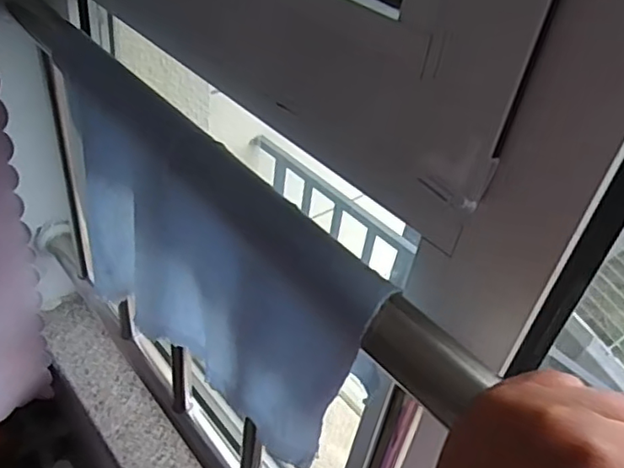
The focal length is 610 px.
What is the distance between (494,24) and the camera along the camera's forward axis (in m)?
0.268

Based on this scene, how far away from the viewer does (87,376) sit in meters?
0.823

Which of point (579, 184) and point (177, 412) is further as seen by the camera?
point (177, 412)

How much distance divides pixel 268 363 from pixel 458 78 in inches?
8.86

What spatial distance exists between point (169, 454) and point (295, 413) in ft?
1.356

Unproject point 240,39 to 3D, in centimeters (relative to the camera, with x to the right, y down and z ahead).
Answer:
(-5.0, -13.5, 41.8)

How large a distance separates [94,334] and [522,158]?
0.743 meters

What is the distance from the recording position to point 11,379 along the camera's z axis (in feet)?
2.531

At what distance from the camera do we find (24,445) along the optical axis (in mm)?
964

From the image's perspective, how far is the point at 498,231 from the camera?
0.320 m

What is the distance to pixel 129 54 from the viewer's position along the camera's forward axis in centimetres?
75.7

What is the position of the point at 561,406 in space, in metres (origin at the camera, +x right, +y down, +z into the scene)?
(0.099, 0.069, 0.258)

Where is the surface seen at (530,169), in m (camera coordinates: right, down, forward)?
(0.100, -0.030, 0.294)

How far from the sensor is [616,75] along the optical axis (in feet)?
0.825

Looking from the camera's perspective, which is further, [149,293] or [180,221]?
[149,293]

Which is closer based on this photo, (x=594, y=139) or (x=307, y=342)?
(x=594, y=139)

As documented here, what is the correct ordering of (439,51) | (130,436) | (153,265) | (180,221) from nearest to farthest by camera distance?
(439,51), (180,221), (153,265), (130,436)

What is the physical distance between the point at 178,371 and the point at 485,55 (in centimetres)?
47.3

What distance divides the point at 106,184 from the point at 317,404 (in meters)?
0.294

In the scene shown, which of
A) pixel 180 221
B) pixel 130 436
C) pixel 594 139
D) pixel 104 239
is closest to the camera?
pixel 594 139

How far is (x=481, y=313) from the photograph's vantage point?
34.4cm

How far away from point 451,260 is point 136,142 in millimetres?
257

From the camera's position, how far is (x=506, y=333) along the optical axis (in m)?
0.337
